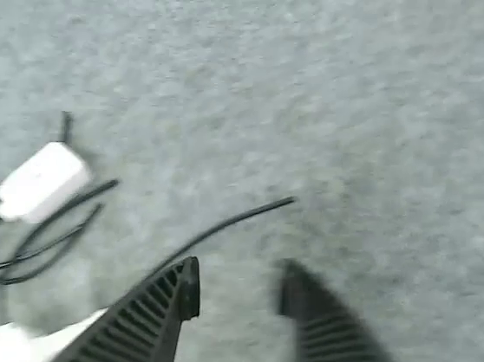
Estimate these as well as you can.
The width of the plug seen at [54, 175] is 3.5 centimeters.
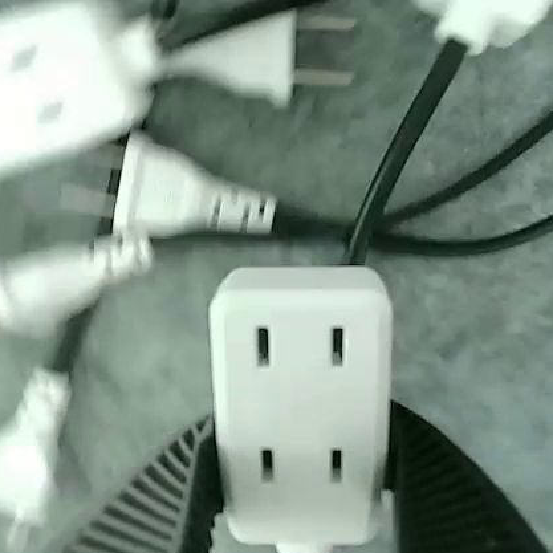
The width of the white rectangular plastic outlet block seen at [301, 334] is 3.0 centimeters.
